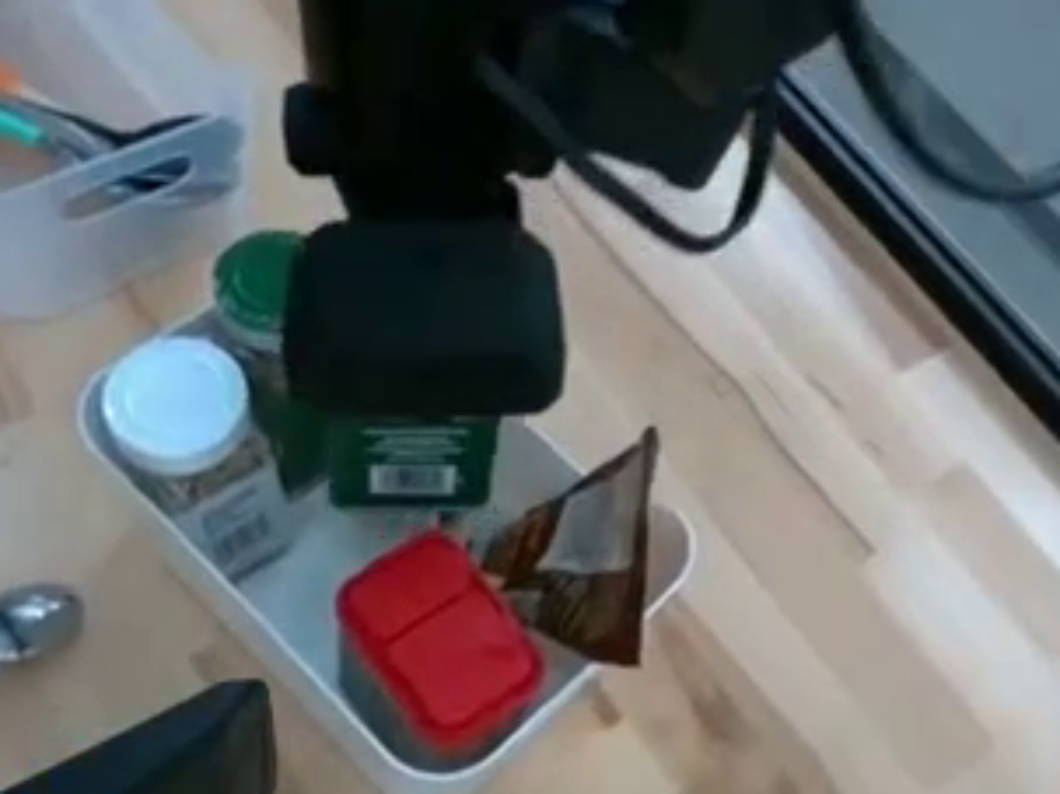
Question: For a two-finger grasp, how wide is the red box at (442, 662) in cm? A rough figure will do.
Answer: Roughly 6 centimeters.

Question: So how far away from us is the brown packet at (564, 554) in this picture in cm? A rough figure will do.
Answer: Roughly 42 centimeters.

